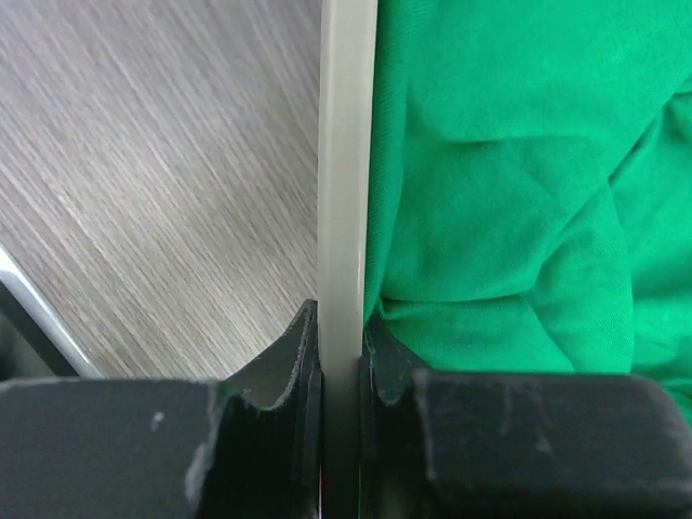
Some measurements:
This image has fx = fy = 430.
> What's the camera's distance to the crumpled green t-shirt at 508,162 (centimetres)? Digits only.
17.1
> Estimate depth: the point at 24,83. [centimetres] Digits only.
16.2
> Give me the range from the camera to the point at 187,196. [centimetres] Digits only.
17.7
